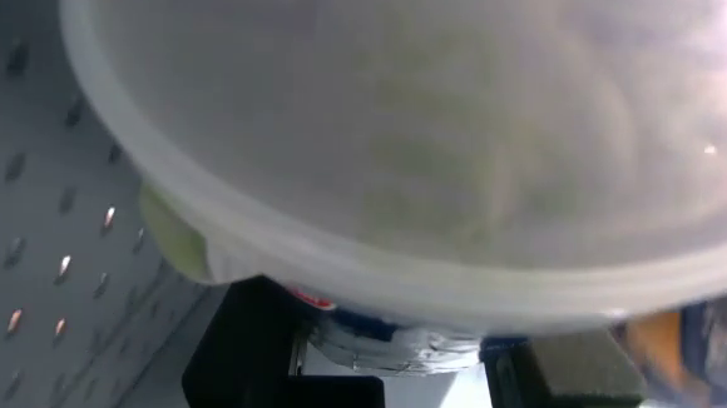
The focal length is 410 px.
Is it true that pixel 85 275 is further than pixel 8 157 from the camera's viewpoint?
Yes

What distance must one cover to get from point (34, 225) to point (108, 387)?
13.1cm

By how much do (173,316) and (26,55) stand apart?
0.177 metres

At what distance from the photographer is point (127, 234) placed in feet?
0.597

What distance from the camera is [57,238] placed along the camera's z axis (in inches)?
5.90

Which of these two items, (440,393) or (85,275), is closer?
(85,275)

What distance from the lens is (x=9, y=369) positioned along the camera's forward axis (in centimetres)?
16.0

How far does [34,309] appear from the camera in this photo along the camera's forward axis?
15.6cm

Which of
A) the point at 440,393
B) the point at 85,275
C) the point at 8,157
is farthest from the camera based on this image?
the point at 440,393

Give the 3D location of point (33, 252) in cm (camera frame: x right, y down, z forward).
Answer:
(-11.8, 1.7, 14.3)

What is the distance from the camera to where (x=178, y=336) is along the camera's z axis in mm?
256

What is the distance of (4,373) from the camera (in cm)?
15.8

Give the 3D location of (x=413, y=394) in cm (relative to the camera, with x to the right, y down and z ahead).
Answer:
(2.9, 11.4, 24.6)

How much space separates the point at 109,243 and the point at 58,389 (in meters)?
0.082

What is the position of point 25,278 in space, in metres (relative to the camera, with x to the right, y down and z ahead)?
(-0.124, 0.027, 0.146)

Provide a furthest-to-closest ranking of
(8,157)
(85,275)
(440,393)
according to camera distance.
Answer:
(440,393)
(85,275)
(8,157)

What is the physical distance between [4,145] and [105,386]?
161 mm

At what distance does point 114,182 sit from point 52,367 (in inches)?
3.67

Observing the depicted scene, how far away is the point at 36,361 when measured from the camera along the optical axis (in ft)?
0.559

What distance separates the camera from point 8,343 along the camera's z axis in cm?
15.3

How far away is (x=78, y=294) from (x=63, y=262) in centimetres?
2.3

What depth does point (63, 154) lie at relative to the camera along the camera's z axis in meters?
0.136
